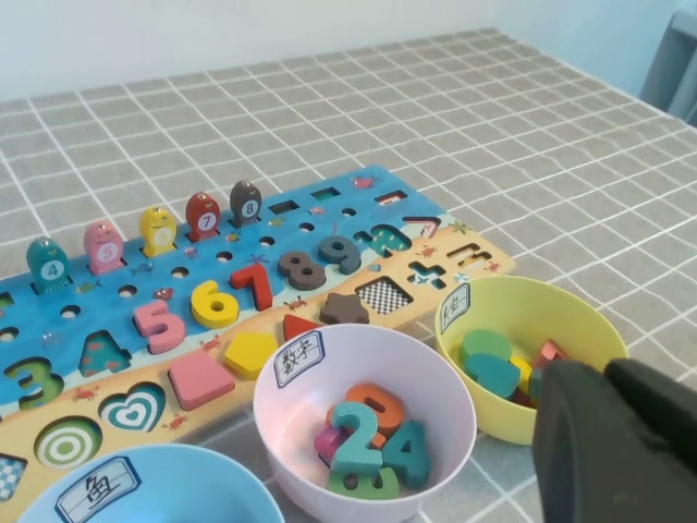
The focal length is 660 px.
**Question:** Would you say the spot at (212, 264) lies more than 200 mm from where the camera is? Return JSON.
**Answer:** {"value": true}

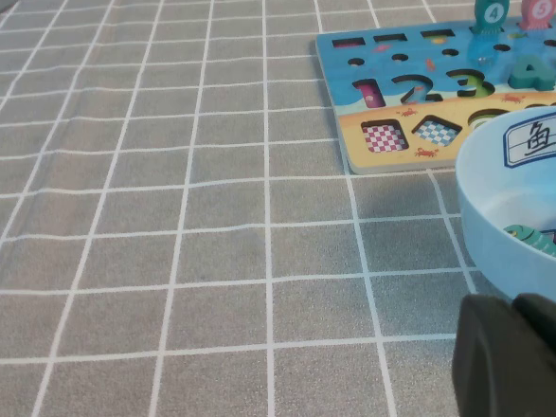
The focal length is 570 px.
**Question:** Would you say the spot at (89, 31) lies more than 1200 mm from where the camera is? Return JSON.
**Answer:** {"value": false}

